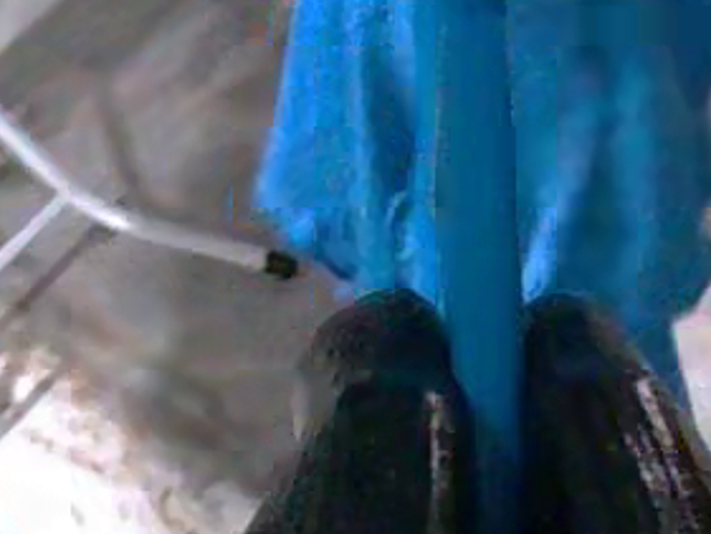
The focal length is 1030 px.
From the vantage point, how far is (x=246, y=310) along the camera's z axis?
1.08 meters

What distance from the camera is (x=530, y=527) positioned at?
0.225 ft

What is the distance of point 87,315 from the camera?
3.791ft

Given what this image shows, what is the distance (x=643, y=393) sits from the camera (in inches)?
2.84

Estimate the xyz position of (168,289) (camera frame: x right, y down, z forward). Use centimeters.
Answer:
(-20.5, 2.7, 113.4)

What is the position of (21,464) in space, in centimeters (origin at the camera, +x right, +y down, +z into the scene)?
(-34.2, 20.4, 105.6)

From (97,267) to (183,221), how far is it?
0.370ft

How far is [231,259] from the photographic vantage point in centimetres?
108.6

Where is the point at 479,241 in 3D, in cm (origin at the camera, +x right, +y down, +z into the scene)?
(1.0, -0.2, 8.0)

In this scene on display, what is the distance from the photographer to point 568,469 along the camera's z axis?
2.62 inches

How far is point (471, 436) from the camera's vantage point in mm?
71

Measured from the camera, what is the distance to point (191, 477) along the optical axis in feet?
3.19

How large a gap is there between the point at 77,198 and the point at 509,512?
105.9cm

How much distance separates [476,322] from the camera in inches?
3.02
